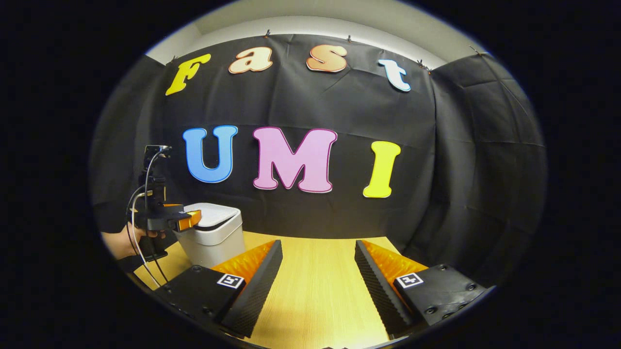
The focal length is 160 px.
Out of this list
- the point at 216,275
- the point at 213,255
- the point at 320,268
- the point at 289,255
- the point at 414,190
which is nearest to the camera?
the point at 216,275

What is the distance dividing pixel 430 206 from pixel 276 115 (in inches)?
40.40

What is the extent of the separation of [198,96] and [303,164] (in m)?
0.730

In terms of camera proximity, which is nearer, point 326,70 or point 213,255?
point 213,255

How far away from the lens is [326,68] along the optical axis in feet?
1.978

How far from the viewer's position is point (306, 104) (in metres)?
0.638

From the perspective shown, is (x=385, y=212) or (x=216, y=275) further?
(x=385, y=212)

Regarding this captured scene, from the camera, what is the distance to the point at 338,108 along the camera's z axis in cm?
64.8

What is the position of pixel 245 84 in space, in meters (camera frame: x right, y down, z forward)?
(-0.328, -0.532, 0.586)

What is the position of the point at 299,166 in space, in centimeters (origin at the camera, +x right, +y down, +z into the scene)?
(-5.4, -6.1, 68.8)

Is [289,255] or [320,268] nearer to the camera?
[320,268]

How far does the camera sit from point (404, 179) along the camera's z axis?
0.739m

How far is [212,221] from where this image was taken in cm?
35.0

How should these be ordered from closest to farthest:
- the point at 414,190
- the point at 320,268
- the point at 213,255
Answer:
the point at 213,255 → the point at 320,268 → the point at 414,190

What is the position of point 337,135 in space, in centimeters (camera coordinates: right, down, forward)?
(11.8, -21.8, 67.4)

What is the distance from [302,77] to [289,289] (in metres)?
1.038

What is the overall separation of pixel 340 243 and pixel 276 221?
0.374m

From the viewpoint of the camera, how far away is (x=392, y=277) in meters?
0.070

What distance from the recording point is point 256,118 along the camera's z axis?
640 mm

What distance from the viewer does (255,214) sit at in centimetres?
75.6

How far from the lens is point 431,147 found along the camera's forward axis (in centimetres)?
71.0

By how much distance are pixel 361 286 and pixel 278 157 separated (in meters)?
0.719

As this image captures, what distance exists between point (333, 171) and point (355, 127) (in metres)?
0.260
